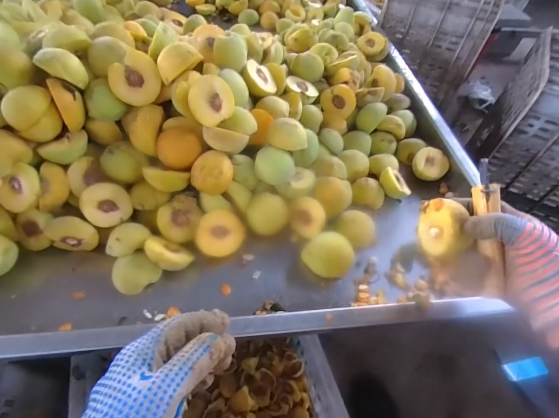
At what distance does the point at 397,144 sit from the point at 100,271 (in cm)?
53.5

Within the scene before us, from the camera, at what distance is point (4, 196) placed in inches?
15.64

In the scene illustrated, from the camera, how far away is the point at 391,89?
0.624m

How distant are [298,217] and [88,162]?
0.299 m

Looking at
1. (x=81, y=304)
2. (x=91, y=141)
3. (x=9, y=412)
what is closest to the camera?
(x=81, y=304)

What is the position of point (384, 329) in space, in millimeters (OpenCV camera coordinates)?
(249, 285, 740)

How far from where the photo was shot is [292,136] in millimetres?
440

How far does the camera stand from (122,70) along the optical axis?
403 mm

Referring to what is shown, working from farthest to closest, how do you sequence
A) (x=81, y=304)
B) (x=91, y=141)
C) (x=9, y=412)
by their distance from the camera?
(x=9, y=412), (x=91, y=141), (x=81, y=304)

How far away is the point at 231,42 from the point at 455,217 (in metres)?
0.394

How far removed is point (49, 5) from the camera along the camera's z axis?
58.8 cm

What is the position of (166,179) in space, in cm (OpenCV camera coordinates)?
(-14.8, -3.9, 41.4)

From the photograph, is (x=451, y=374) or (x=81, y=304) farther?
(x=451, y=374)

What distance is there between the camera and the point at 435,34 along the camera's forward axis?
0.828 m

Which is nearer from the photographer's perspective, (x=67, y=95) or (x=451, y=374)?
(x=67, y=95)

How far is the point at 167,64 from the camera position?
40.1cm

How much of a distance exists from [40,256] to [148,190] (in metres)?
0.166

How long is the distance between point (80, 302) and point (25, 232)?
13.5cm

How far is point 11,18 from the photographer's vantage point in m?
0.548

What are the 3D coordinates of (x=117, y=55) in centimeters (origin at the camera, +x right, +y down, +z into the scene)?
(-21.1, -20.0, 40.8)

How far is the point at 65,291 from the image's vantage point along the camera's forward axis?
40.0cm

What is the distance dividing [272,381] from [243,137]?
40.3cm

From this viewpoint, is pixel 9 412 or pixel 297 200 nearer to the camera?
pixel 297 200
